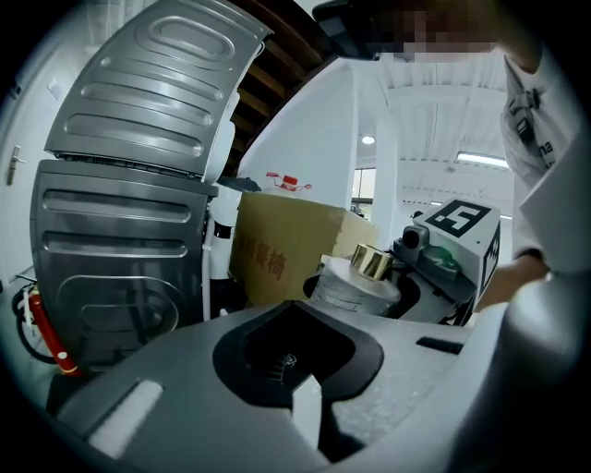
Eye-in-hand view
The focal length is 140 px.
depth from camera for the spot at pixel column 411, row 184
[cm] 498.5
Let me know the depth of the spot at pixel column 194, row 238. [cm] 44.4
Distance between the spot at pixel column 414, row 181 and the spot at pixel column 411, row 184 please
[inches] 15.1
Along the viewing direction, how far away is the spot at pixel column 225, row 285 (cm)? 141.9
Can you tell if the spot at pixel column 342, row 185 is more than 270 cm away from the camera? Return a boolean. False
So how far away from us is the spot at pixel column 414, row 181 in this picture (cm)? 463.8
